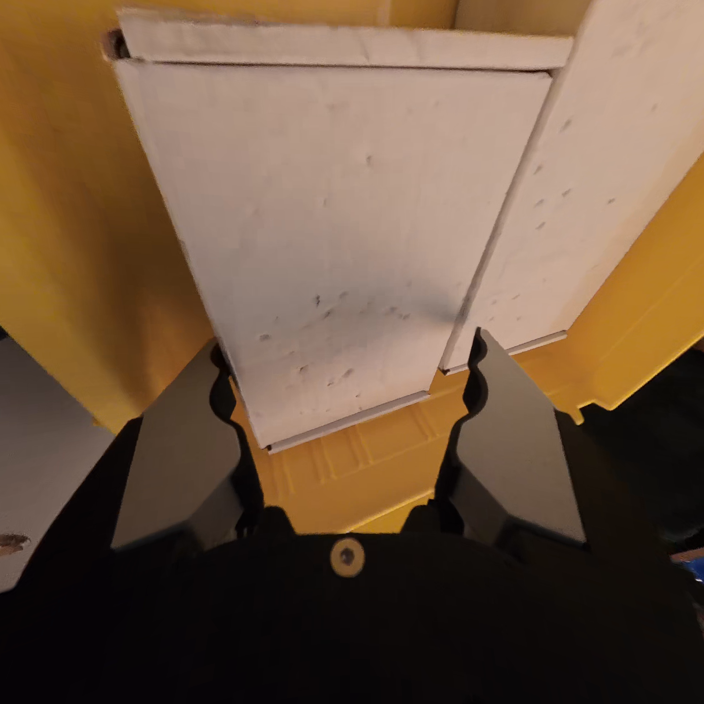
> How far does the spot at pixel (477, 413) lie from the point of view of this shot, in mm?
84
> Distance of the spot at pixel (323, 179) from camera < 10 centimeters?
Yes
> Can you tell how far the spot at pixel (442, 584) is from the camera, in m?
0.047
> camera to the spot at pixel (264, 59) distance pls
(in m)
0.058
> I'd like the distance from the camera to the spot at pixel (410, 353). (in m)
0.145
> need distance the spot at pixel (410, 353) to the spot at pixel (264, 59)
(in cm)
11.4
